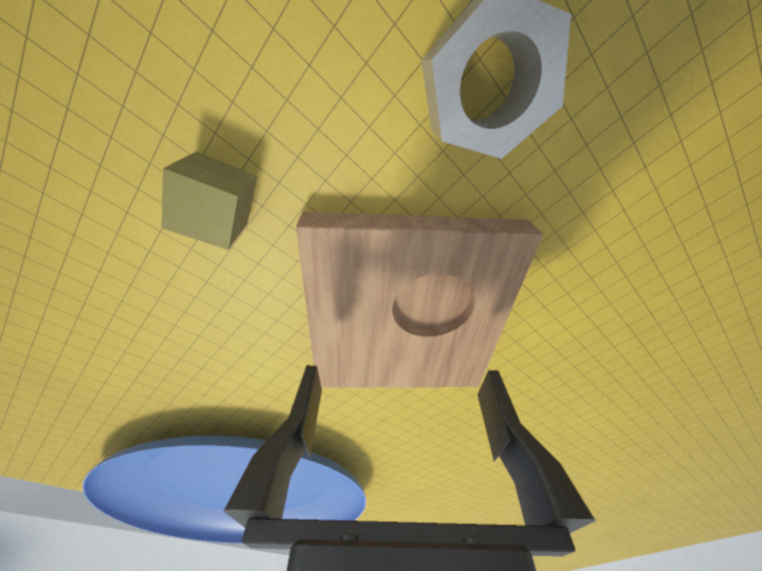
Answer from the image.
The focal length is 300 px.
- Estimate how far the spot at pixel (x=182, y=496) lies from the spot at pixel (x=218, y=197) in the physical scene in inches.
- 14 inches
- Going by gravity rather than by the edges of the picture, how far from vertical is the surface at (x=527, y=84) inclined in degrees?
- 0°
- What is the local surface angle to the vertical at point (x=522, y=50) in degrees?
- 0°
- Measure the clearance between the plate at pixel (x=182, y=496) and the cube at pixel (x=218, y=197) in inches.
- 7 inches
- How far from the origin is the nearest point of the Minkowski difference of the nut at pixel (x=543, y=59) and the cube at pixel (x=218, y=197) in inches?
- 3 inches
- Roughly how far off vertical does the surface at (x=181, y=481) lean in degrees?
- 90°
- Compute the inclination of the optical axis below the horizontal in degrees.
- 53°
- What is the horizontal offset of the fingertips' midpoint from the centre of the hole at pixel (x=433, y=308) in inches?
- 1 inch
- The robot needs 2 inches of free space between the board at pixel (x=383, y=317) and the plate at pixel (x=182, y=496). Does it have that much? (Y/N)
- Y
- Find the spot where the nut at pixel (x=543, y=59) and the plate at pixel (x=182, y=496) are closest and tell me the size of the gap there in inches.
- 9 inches
